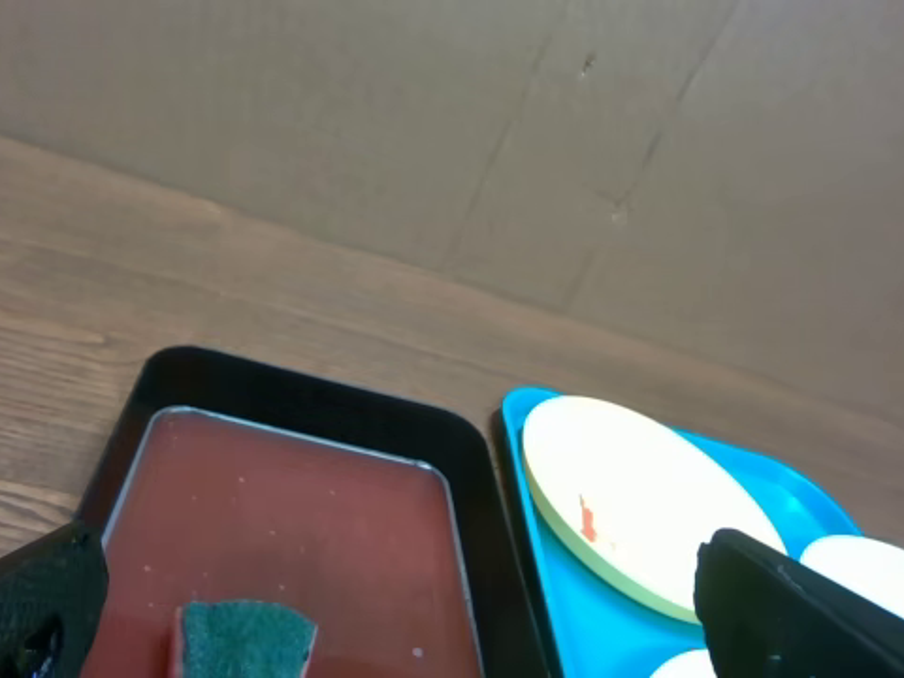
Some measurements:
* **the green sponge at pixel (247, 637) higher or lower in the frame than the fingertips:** Lower
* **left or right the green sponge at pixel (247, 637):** Left
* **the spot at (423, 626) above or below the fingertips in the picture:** Below
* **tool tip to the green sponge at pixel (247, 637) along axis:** 0.072 m
